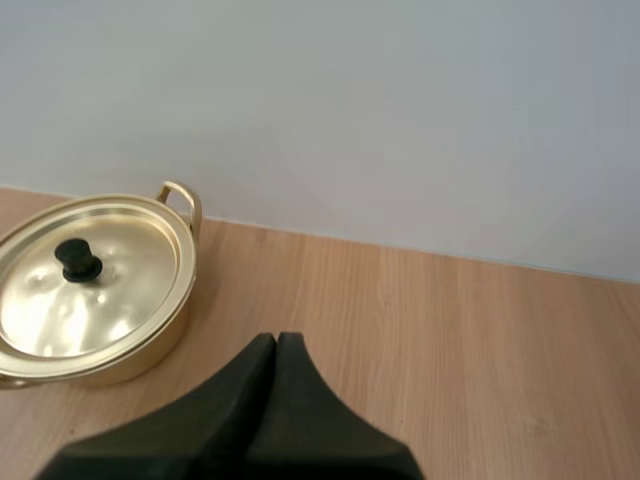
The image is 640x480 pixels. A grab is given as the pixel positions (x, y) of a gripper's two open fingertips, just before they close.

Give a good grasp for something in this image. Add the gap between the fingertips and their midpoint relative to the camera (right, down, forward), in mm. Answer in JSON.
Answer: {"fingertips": [[50, 285], [111, 250]], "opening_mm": 48, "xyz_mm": [-186, 18, 297]}

